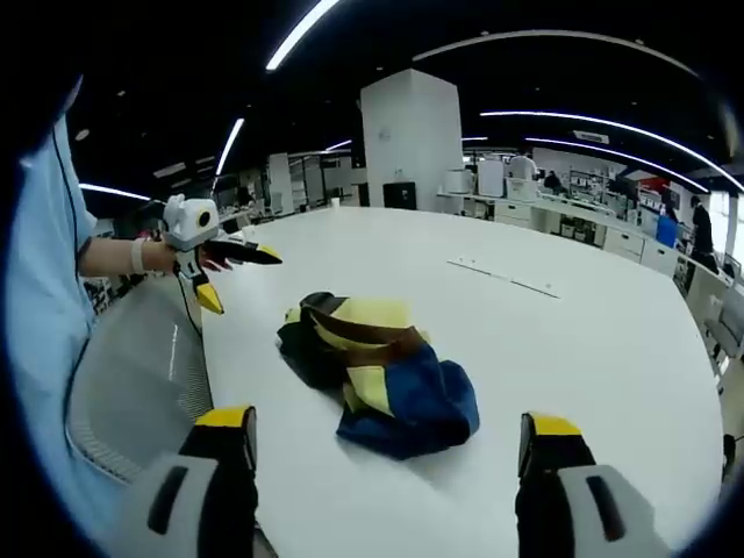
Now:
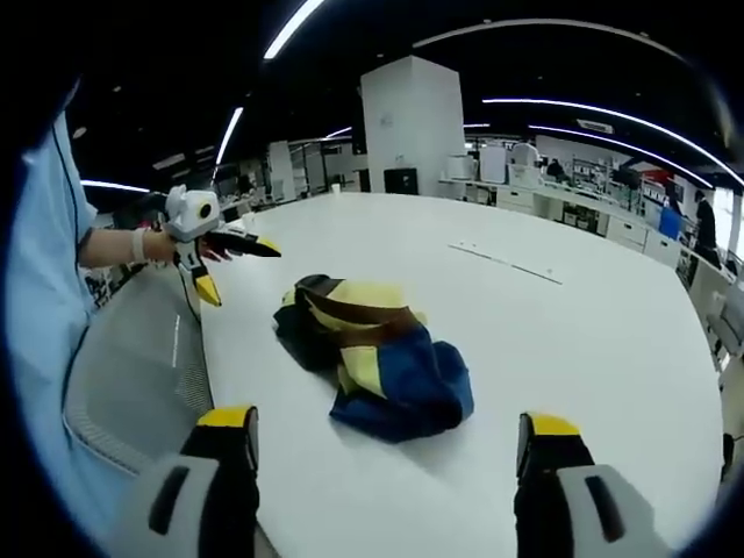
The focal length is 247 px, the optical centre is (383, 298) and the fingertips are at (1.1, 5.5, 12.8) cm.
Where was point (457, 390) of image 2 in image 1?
[463, 408]
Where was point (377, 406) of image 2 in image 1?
[384, 424]
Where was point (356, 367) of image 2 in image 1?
[363, 387]
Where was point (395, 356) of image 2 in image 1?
[402, 375]
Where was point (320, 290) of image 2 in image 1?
[324, 308]
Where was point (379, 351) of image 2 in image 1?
[386, 371]
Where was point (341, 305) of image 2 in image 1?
[347, 324]
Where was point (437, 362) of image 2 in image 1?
[444, 380]
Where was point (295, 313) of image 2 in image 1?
[299, 330]
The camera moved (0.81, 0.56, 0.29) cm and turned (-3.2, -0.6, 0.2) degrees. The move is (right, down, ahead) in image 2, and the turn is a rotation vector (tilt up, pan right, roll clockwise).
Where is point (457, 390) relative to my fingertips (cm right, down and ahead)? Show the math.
In image 1: (463, 408)
Lens distortion: too large to triangulate
Depth by eye: about 16.2 cm
Right of the camera: about 5.3 cm
Down from the camera: about 6.5 cm
From the fingertips = (right, down, depth) - fingertips = (5.3, 6.5, 16.2) - (1.1, 5.5, 12.8) = (4.2, 1.0, 3.4) cm
Would the fingertips close on that exact spot? no
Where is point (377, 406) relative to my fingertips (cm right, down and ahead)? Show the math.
In image 1: (384, 424)
Lens distortion: small
With the camera's turn undone = (384, 424) rotated by (3.2, 0.6, -0.2) degrees = (387, 407)
Shift in x = 387 - 377 = 10 px
Pixels from centre = 387 - 383 = 4 px
Depth = (focal length * move right - pixels from centre * move ahead) / shift = (247 * 0.81 - 4 * 0.29) / 10 = (200.07 - 1.16) / 10 = 198.91 / 10 = 19.9 cm
Right of the camera: about -0.6 cm
Down from the camera: about 9.3 cm
From the fingertips = (right, down, depth) - fingertips = (-0.6, 9.3, 19.9) - (1.1, 5.5, 12.8) = (-1.7, 3.8, 7.1) cm
Would the fingertips close on that exact spot? no
